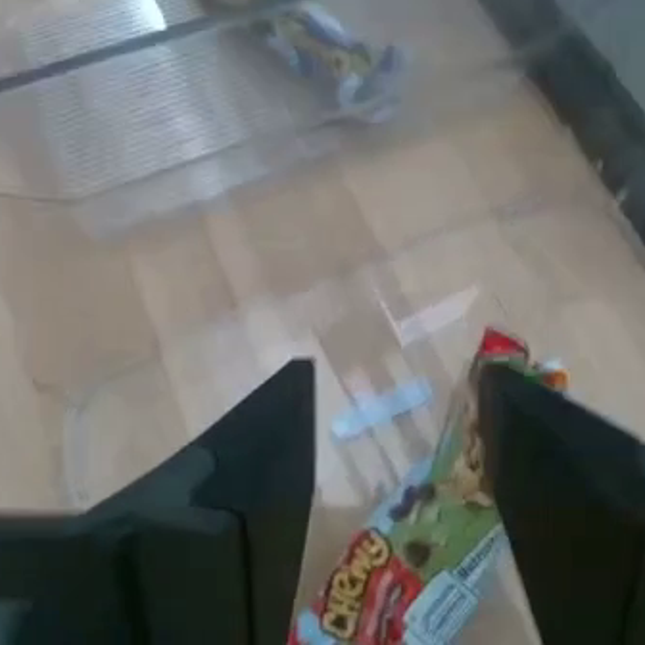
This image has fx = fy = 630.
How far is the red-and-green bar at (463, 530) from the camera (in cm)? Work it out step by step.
True span ≈ 3.4 cm
Edges: (402, 490), (498, 553)
Span in pixels = sqrt((498 - 402)^2 + (553 - 490)^2) = 115 px
Depth = focal length * true span / span in pixels = 630 * 3.4 / 115 = 18.6 cm
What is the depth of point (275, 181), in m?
0.26
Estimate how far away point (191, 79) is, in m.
0.28
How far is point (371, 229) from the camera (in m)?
0.25
